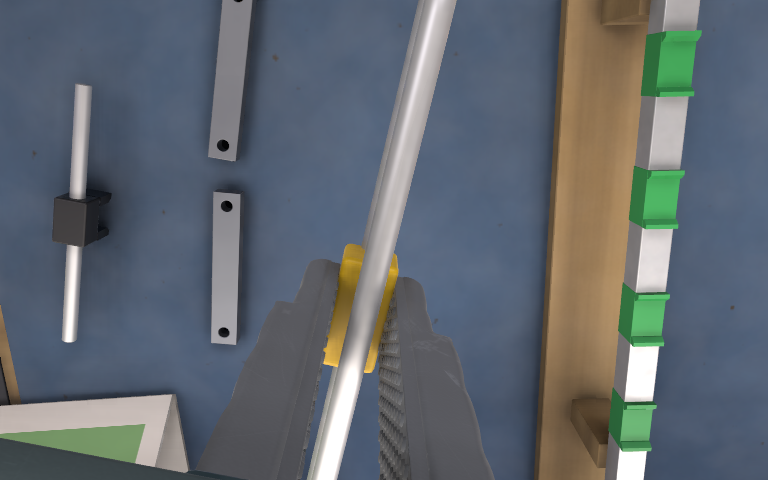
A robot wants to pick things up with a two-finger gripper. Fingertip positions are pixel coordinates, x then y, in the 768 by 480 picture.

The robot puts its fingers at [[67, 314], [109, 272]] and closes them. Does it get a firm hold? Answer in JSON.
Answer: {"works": false, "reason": "slips"}

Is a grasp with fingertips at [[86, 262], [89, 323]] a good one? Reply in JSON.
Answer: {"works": false, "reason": "too_narrow"}

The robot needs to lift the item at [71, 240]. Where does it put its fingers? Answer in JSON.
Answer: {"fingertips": [[35, 207], [140, 242]]}

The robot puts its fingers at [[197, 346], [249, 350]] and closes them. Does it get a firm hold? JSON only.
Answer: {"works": false, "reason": "slips"}

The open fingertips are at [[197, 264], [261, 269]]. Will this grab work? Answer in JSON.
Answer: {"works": true}

